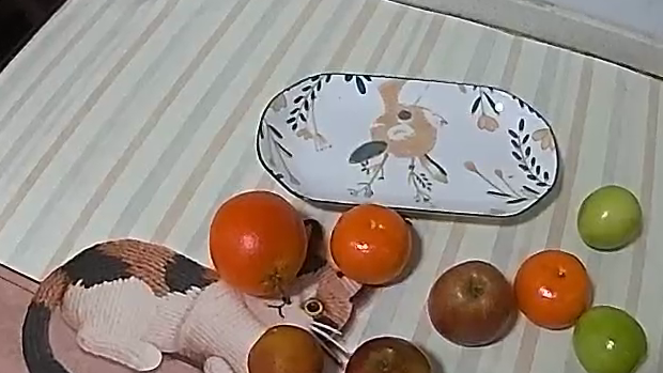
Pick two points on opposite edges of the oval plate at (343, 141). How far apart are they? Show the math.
Real size ≈ 27.9 cm
Edge pixels: (257, 132), (558, 156)
Size in the image = √((558 − 257)² + (156 − 132)²) = 302 px
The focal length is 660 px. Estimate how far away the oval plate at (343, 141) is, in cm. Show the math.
Distance = focal length × real size / size in the image = 660 × 27.9 / 302 = 61.0 cm
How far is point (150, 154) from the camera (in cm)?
61.1
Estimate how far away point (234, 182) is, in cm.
59.4
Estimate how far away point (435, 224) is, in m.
0.57
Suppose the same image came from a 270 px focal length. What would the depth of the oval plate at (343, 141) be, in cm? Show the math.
Distance = focal length × real size / size in the image = 270 × 27.9 / 302 = 24.9 cm
